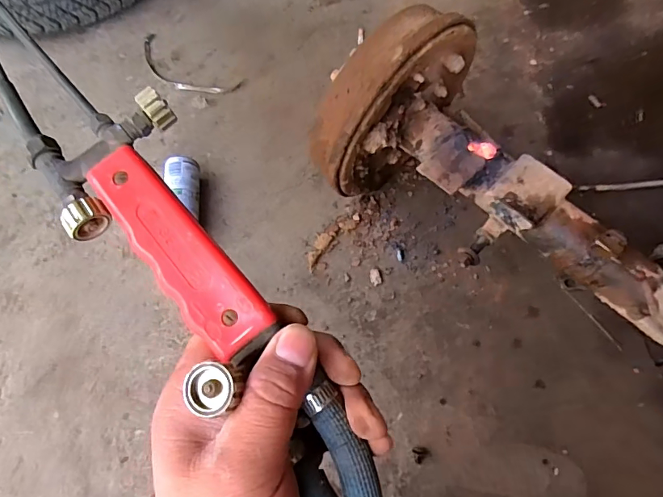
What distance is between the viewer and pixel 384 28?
0.623 meters

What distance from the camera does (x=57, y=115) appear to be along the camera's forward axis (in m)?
0.839

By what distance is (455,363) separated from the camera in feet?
2.395

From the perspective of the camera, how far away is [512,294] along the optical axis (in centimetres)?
78.8

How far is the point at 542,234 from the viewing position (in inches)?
25.63

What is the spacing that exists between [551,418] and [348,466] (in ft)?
2.055

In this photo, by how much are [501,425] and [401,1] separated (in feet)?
3.037

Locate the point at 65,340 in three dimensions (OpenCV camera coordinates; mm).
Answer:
(-414, 144, 669)

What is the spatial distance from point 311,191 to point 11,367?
0.563 meters

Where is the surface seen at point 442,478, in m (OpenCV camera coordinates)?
(0.154, 0.322, 0.654)

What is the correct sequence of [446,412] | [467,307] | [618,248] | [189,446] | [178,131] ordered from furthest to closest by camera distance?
1. [178,131]
2. [467,307]
3. [446,412]
4. [618,248]
5. [189,446]

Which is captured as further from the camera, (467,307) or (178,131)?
(178,131)

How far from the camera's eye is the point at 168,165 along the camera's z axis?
2.498ft

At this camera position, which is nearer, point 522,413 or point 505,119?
point 522,413

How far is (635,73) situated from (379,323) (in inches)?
31.95

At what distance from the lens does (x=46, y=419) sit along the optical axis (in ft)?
2.041

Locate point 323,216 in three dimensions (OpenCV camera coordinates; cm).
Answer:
(-1.7, -5.7, 82.1)

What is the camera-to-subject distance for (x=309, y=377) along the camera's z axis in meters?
0.191

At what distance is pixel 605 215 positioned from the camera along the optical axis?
865 millimetres

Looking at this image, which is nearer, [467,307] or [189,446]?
[189,446]

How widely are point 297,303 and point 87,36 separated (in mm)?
751

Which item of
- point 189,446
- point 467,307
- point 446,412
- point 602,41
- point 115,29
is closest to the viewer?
point 189,446

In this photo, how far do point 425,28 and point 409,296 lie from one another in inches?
15.80
